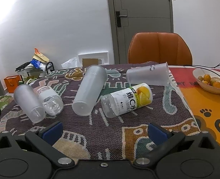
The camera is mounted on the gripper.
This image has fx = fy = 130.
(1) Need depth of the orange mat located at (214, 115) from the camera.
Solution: 30.0 centimeters
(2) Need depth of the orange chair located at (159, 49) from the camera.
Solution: 89.4 centimeters
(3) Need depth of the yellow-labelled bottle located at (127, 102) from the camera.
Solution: 32.3 centimeters
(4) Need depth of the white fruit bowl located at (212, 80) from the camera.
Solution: 42.7 centimeters
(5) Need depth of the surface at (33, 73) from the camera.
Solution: 198.7 centimeters
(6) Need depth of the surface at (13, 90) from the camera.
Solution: 222.2 centimeters
